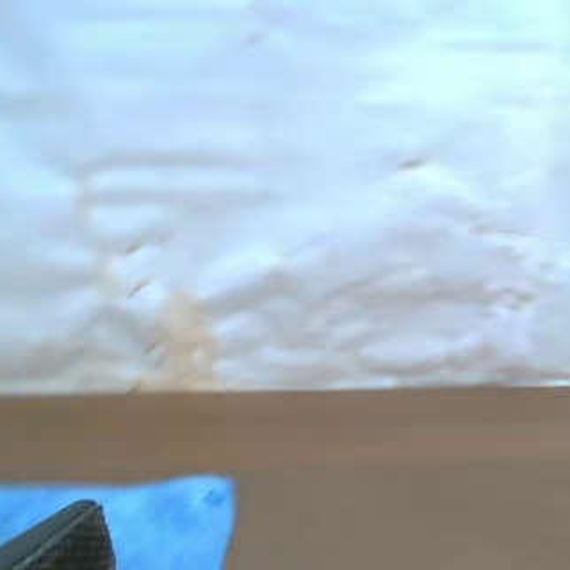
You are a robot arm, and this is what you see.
- What's the approach distance from the fingertips to the cloth at column 166, row 517, in centimetres? Just the number.
= 25.0
- Does the end effector need a leftward or rightward shift to align with the cloth at column 166, row 517?
= left
